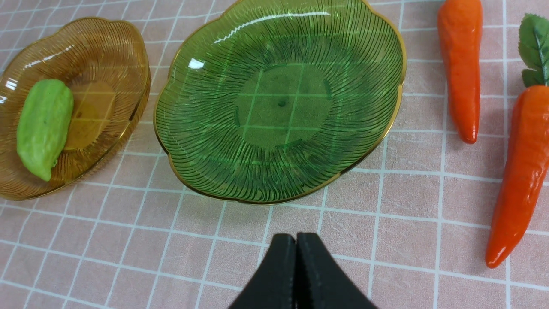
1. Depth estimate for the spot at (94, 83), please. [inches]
19.7 in.
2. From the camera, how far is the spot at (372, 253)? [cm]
31.6 cm.
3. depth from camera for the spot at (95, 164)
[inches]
15.6 in.
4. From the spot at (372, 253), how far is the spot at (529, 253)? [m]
0.112 m.
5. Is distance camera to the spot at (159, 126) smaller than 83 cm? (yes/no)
Yes.
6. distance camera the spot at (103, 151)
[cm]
44.3 cm.
